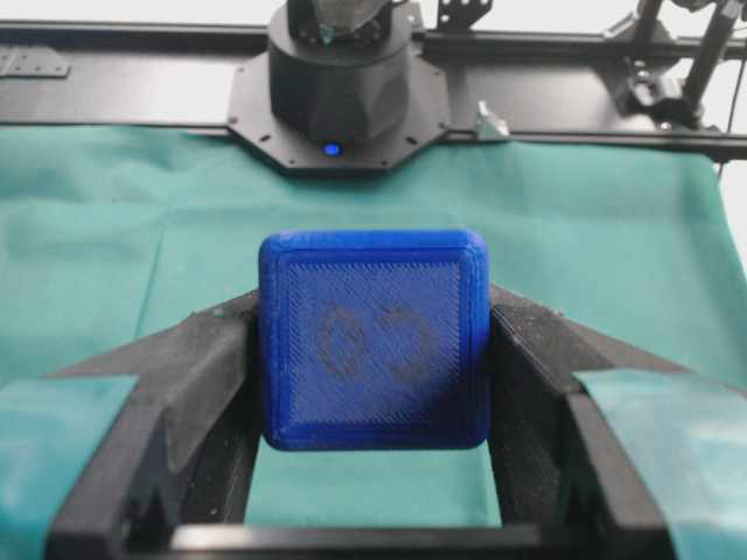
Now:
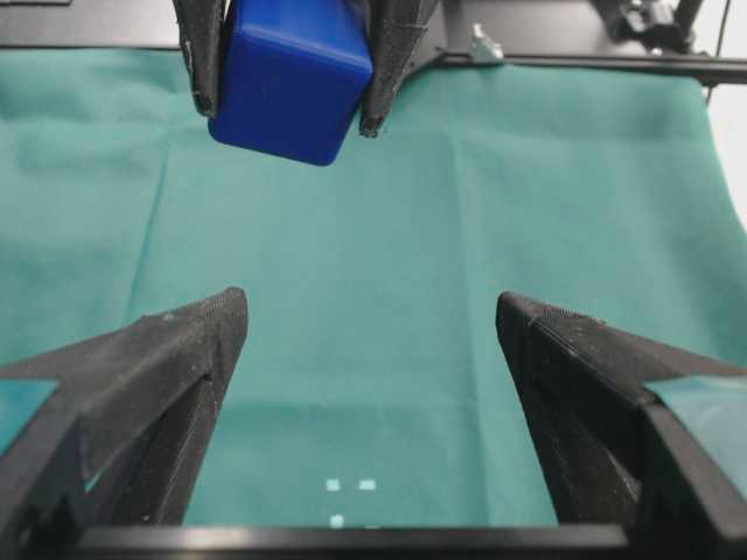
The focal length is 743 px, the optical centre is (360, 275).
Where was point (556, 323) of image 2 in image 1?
on the gripper
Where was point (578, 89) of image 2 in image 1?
[585, 167]
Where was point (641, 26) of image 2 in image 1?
[649, 100]
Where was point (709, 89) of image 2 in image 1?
[720, 166]
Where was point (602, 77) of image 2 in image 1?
[610, 155]
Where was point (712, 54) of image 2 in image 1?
[723, 129]
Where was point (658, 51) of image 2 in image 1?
[667, 127]
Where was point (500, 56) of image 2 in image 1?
[505, 133]
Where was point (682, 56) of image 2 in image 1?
[691, 132]
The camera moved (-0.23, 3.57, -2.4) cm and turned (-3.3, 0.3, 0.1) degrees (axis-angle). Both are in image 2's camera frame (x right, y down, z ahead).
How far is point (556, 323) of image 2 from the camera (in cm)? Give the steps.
In image 1: it moves with the camera, so can't triangulate
Estimated depth ~ 13.4 cm
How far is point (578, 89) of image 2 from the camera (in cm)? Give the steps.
In image 1: (585, 167)
Lens distortion: small
With the camera's turn undone = (585, 167) rotated by (3.3, -0.3, -0.1) degrees = (583, 123)
Parallax in y = 123 - 89 = 34 px
Pixels from centre = 123 - 275 = -152 px
Depth = (focal length * move down - pixels from centre * move ahead) / parallax = (743 * 3.57 - (-152) * (-2.4)) / 34 = (2652.51 - 364.8) / 34 = 2287.71 / 34 = 67.3 cm
